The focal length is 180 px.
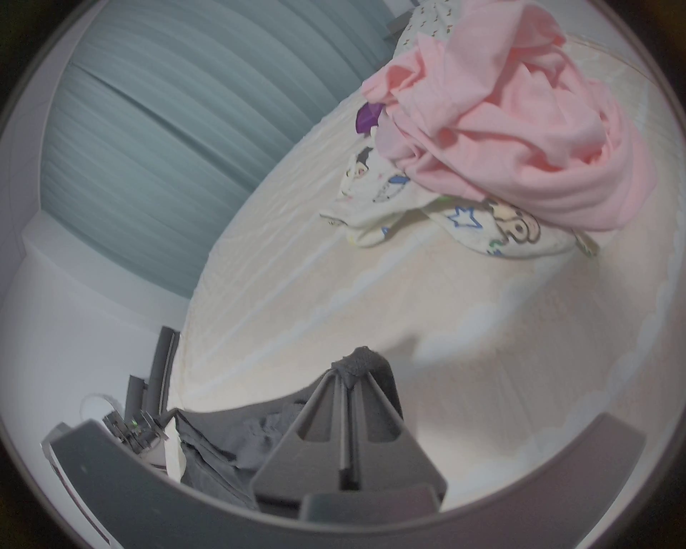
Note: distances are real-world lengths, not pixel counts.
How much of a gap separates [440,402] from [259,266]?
34.5cm

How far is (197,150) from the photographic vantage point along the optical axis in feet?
3.113

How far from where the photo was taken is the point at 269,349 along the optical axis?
0.672 feet

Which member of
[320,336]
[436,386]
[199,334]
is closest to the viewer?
[436,386]

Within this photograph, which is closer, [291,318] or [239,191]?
[291,318]

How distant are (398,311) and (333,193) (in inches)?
8.28

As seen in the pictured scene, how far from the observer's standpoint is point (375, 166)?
162mm

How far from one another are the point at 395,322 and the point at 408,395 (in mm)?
48

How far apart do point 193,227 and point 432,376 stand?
1.964 metres

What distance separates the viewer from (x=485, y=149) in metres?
0.064

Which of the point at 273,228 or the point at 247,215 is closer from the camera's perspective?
the point at 273,228

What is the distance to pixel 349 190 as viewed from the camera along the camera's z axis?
0.175m

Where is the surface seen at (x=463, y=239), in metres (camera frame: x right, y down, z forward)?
(0.079, -0.023, 0.108)

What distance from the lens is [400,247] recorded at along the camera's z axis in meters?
0.148

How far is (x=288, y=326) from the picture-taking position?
0.199 meters

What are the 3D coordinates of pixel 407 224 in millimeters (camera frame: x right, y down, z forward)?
(55, -43, 153)

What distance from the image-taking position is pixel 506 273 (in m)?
0.088

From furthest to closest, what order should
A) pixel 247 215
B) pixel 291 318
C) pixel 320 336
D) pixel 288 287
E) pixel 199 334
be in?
pixel 247 215, pixel 199 334, pixel 288 287, pixel 291 318, pixel 320 336

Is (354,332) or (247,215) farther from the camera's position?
(247,215)

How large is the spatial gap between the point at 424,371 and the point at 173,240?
2.159m

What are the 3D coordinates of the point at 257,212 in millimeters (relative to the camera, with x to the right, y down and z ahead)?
(-303, -221, 609)

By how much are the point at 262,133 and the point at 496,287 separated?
1.471 metres

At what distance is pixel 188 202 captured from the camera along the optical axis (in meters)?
1.205
